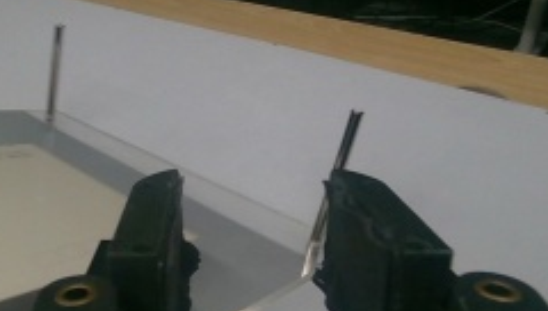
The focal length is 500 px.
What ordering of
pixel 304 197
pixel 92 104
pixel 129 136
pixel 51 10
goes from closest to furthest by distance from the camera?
pixel 304 197 → pixel 129 136 → pixel 92 104 → pixel 51 10

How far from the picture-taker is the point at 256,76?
38.2 centimetres

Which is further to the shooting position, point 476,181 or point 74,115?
point 74,115

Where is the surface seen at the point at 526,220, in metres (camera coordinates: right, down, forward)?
(0.122, 0.032, 0.258)

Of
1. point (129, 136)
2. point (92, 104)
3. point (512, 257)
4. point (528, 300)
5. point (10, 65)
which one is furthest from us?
point (10, 65)

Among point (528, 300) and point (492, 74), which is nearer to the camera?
point (528, 300)

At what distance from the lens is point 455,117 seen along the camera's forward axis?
0.326 metres

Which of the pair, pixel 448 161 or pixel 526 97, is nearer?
pixel 448 161

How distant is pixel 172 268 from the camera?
79 millimetres

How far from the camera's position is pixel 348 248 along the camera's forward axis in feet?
0.297

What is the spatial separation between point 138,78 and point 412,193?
0.229 m

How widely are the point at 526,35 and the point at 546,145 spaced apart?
1.463 meters

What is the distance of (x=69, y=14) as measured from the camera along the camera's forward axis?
0.504 meters

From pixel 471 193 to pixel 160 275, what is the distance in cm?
23.5

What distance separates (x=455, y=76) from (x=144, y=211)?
35.7cm

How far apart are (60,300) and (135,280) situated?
0.038 feet

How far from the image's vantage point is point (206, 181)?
283mm

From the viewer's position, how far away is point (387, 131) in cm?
31.9

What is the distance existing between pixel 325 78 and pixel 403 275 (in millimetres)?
306

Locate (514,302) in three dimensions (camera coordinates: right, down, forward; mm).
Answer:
(32, 20, 70)

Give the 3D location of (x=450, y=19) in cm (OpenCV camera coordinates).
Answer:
(61.0, -47.3, 184.9)

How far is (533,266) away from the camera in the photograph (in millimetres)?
237

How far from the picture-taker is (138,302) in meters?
0.072
